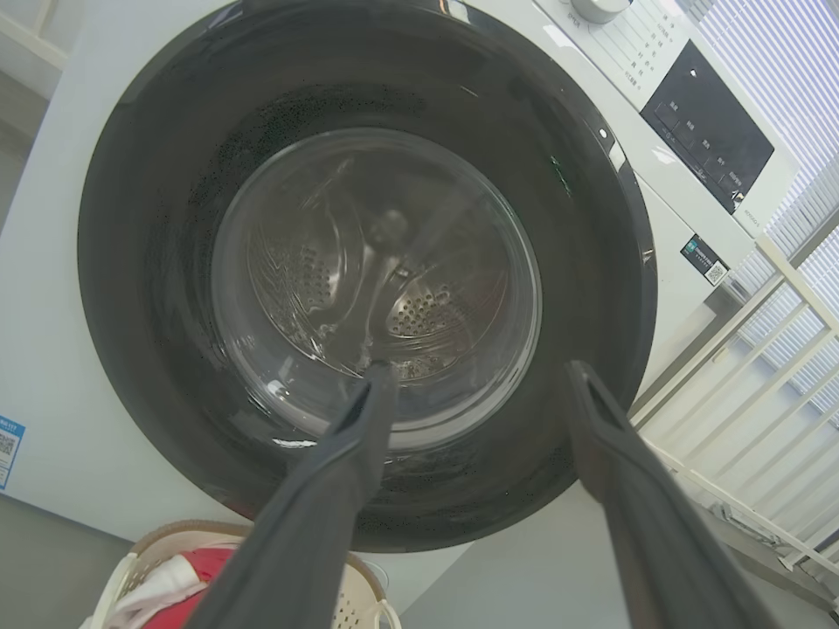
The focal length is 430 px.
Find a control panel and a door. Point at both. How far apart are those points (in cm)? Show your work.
Control panel: pixel (710, 131), depth ≈ 42.4 cm
Door: pixel (147, 263), depth ≈ 36.3 cm
Difference across the image ≈ 54.4 cm
Depth difference = 42.4 - 36.3 = 6.1 cm
Total distance = sqrt(difference across the image^2 + depth difference^2) = sqrt(54.4^2 + 6.1^2) = 54.7 cm
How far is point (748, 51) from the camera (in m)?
1.305
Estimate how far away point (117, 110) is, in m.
0.318
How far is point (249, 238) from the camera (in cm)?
41.6
